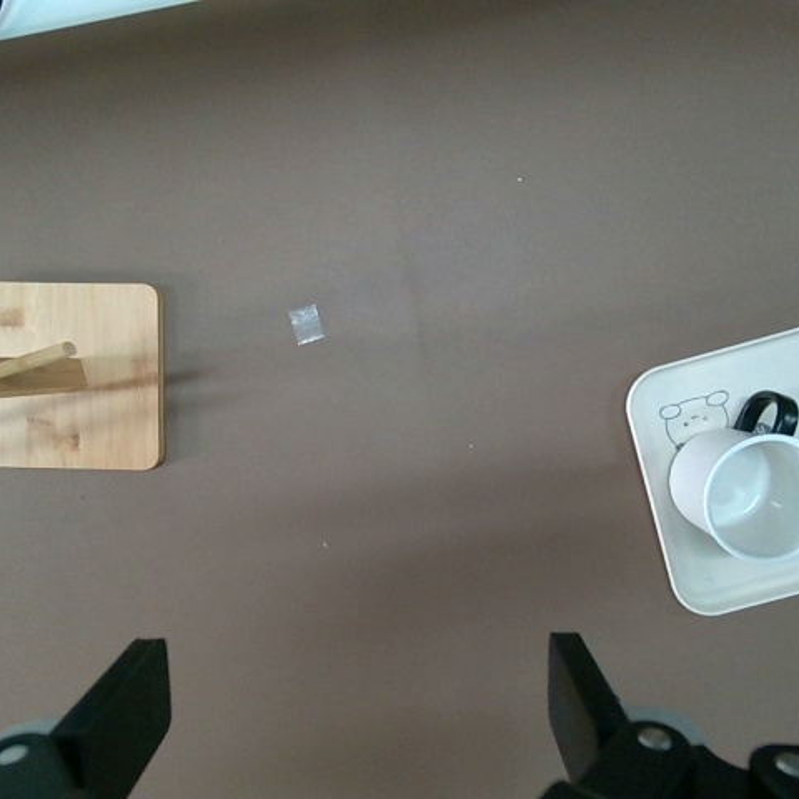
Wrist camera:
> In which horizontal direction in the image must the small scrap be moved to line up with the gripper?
Right
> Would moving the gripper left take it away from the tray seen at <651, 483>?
Yes
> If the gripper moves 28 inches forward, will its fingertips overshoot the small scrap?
Yes
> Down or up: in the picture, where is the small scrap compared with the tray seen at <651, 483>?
Up
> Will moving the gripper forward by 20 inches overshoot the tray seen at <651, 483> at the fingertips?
Yes
